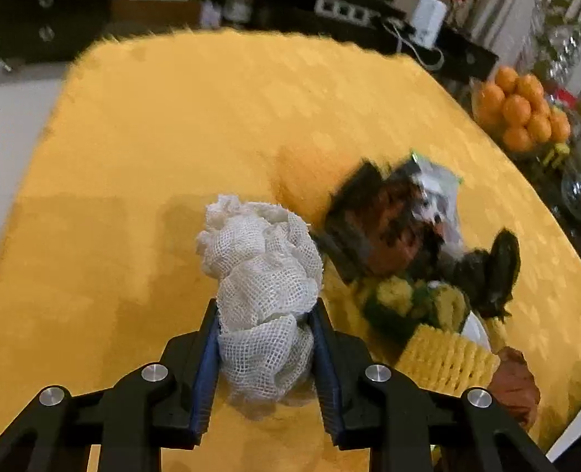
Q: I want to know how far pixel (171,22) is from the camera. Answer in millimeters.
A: 1085
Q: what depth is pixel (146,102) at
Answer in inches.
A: 11.6
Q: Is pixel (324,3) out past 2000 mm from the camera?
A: no
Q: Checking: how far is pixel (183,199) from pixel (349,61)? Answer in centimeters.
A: 45.0
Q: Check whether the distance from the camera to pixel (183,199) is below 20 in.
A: yes
